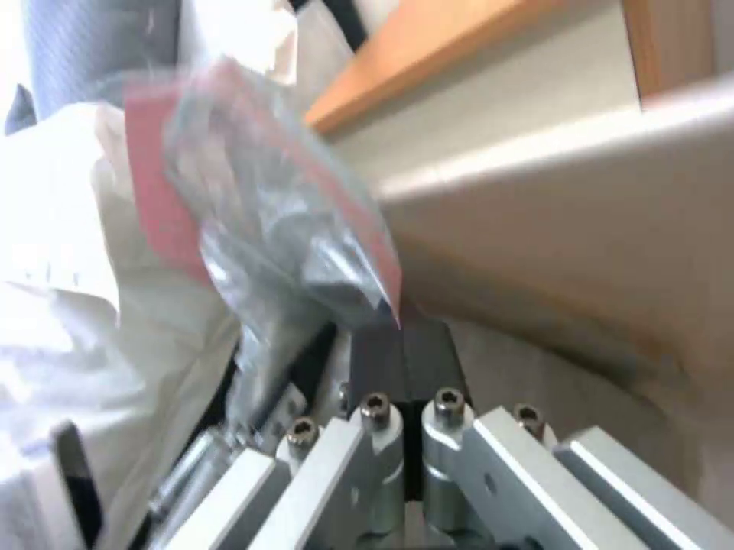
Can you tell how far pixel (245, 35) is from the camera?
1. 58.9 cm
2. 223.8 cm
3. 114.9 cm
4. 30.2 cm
1.
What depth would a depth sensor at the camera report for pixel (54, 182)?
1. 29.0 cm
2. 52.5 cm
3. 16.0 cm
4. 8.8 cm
1.
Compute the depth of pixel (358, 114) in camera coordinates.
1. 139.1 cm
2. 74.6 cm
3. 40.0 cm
3.
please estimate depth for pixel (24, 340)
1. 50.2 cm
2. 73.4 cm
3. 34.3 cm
3.
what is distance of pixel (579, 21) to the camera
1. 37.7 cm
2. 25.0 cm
2.
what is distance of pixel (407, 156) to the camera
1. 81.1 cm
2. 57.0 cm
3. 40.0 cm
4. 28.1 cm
3.
